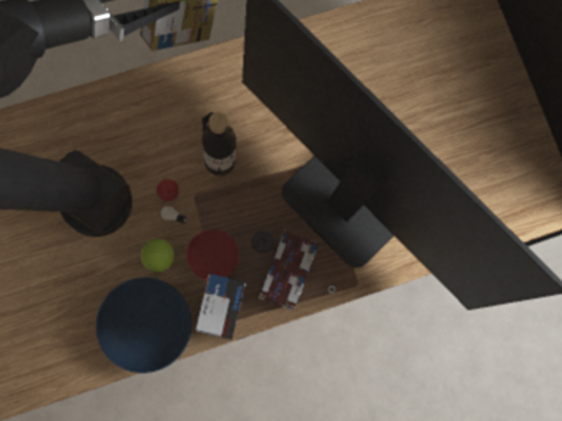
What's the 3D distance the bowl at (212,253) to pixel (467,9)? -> approximately 72 centimeters
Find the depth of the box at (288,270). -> approximately 122 centimeters
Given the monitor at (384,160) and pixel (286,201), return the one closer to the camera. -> the monitor at (384,160)
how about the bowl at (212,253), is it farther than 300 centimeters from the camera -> no
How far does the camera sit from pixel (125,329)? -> approximately 125 centimeters
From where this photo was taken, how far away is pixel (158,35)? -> approximately 104 centimeters
